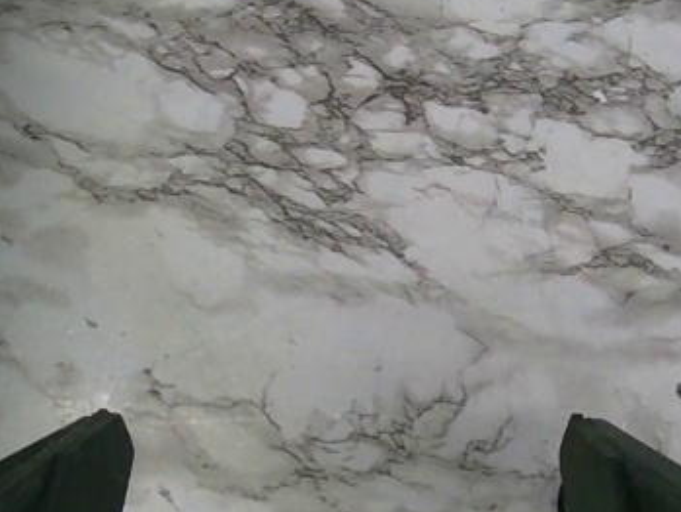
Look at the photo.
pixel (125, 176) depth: 14.6 inches
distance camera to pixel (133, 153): 14.7 inches
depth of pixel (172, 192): 14.6 inches
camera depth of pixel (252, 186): 14.8 inches
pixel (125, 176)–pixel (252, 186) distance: 2.3 inches
